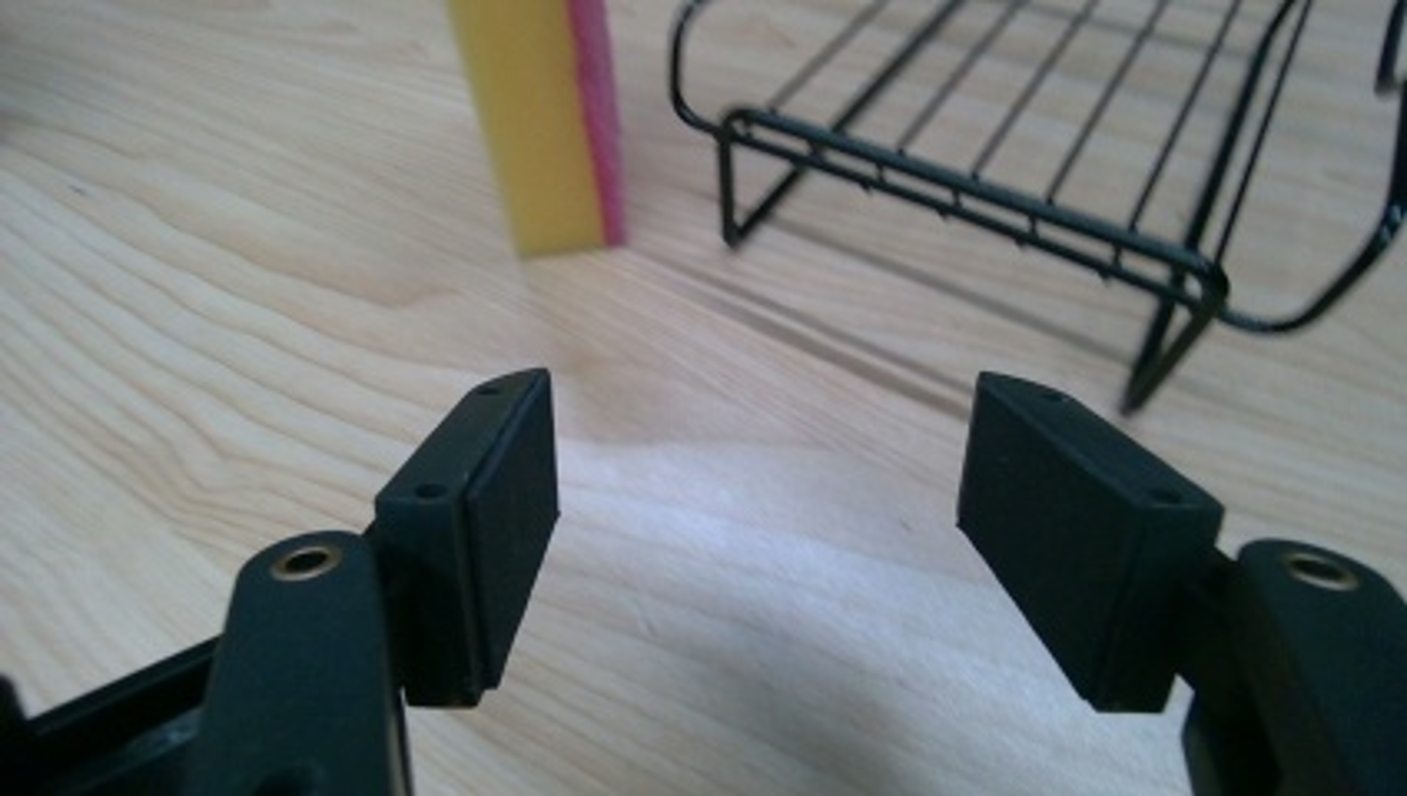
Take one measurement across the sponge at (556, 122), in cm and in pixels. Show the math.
Actual size ≈ 3.1 cm
Edges: (484, 130), (616, 116)
Size in the image = √((616 - 484)² + (130 - 116)²) = 133 px
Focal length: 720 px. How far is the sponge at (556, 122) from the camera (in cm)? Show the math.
Distance from the camera = focal length · actual size / size in the image = 720 · 3.1 / 133 = 16.8 cm
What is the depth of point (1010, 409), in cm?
9.1
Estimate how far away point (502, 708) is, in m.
0.132
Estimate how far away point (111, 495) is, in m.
0.162
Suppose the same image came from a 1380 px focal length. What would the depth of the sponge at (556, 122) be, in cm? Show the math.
Distance from the camera = focal length · actual size / size in the image = 1380 · 3.1 / 133 = 32.2 cm
